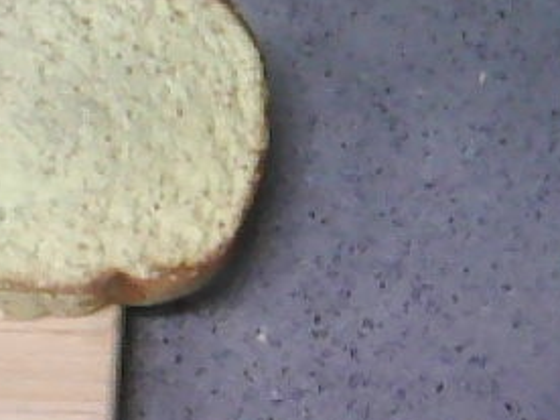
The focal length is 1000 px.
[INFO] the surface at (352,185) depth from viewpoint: 12.8 in
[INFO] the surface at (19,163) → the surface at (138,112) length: 1.5 in
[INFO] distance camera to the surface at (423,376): 11.6 in
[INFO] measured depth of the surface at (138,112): 11.5 in
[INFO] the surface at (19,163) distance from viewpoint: 11.1 in
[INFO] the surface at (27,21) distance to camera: 12.0 in
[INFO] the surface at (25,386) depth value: 10.5 in
